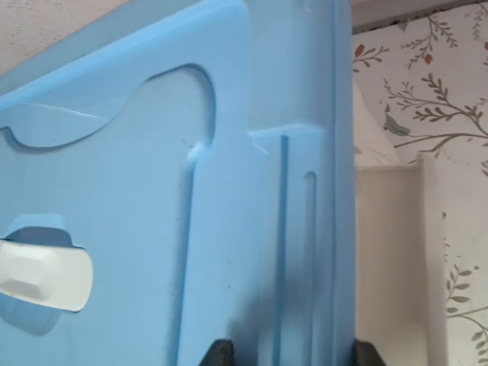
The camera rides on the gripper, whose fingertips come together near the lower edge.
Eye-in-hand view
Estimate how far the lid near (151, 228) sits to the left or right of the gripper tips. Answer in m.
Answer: 0.053 m to the left
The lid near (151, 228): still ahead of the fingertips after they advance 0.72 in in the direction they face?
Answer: Yep
